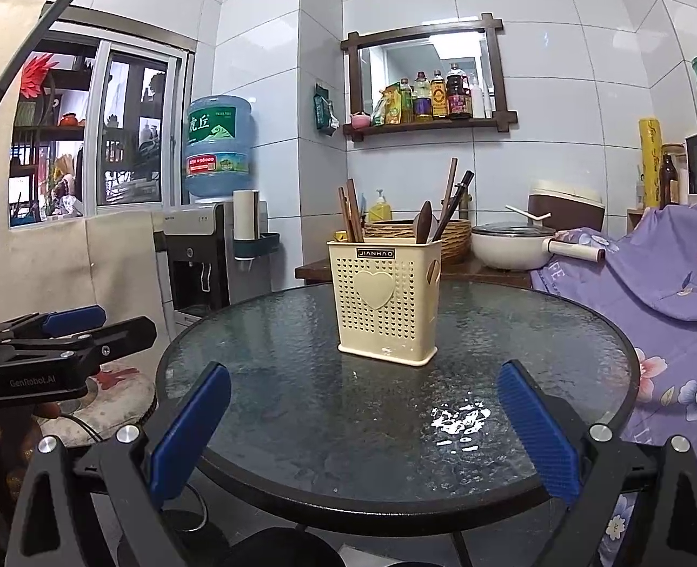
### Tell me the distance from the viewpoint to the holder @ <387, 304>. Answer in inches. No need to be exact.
16

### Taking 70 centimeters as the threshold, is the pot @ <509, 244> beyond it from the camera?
yes

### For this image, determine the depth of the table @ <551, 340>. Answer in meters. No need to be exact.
0.44

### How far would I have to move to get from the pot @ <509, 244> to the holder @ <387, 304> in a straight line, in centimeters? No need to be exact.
63

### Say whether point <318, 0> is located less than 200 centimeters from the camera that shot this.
yes

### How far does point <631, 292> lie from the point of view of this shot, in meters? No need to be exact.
0.60

